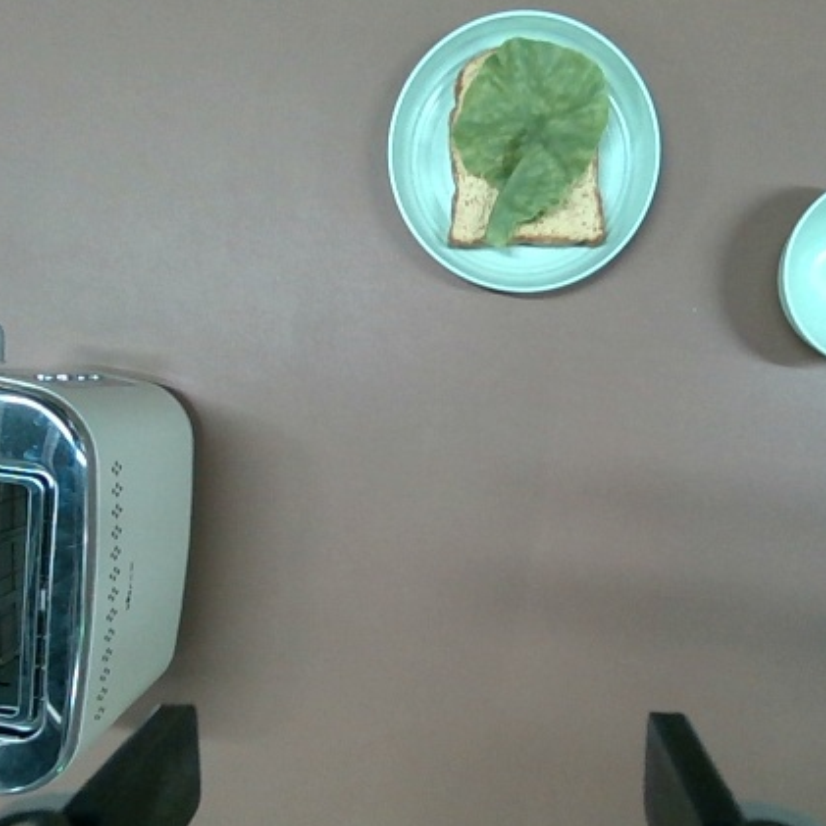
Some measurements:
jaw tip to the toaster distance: 35.3 cm
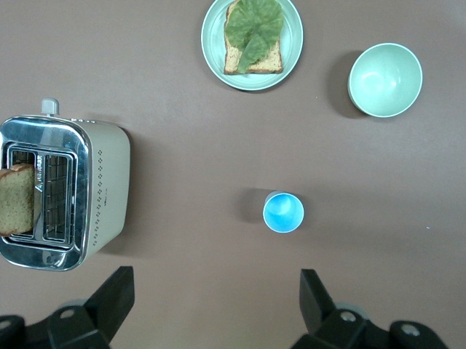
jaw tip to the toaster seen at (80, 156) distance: 36.7 cm
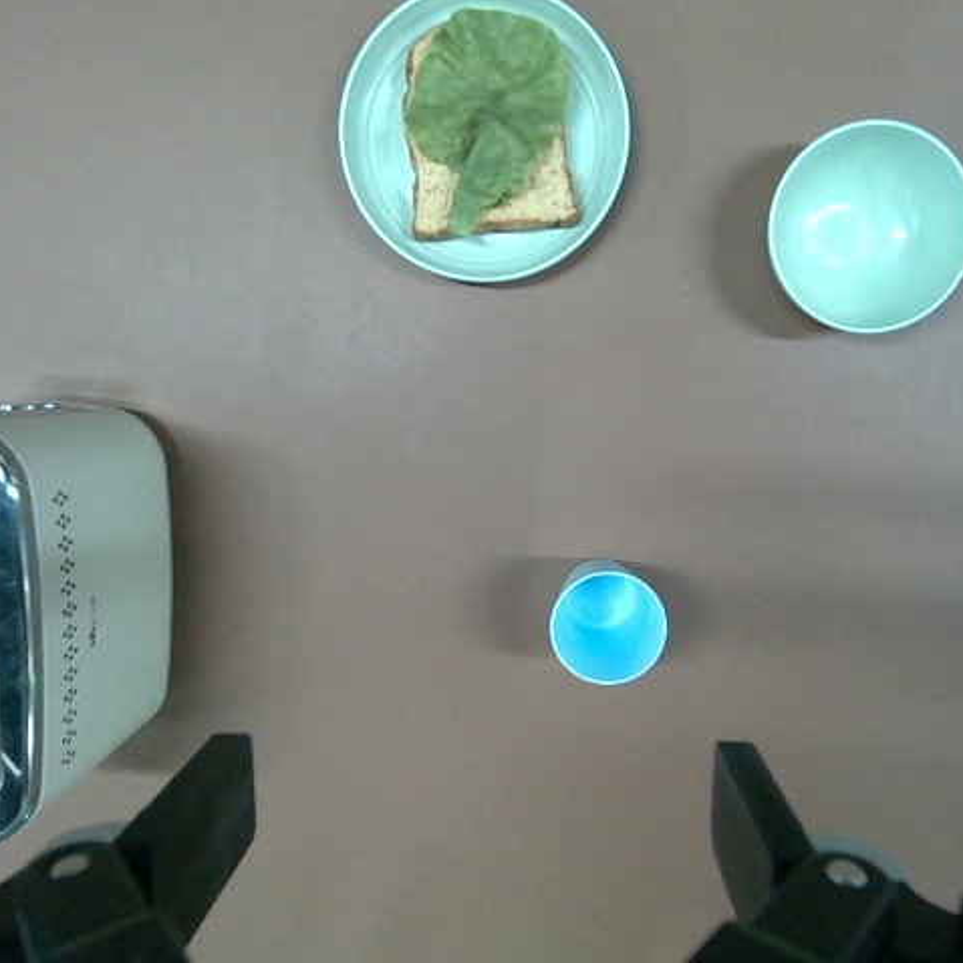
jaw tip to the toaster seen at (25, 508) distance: 37.3 cm
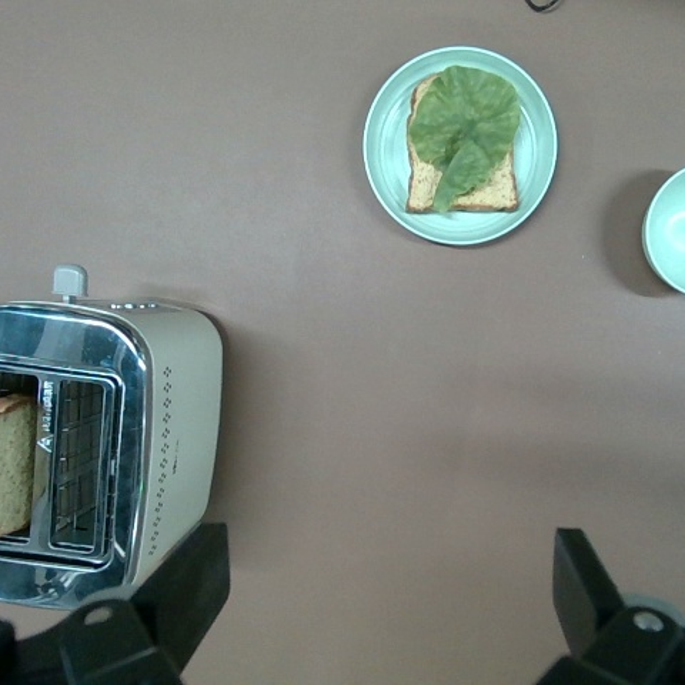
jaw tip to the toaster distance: 35.5 cm
